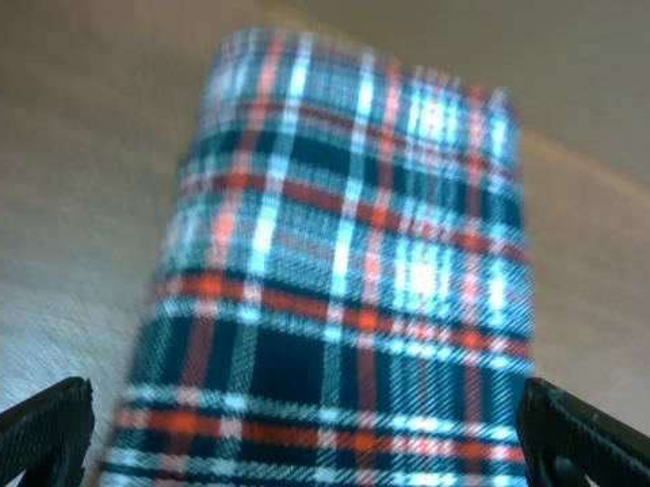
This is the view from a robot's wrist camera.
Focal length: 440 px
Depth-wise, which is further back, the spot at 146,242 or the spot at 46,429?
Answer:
The spot at 146,242
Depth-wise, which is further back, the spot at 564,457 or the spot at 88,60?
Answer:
The spot at 88,60
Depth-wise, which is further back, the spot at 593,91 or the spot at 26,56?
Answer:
The spot at 593,91
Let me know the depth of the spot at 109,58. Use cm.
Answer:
20.7cm
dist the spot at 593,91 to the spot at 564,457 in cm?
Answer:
24.3cm
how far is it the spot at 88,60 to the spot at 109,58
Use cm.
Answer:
0.9cm
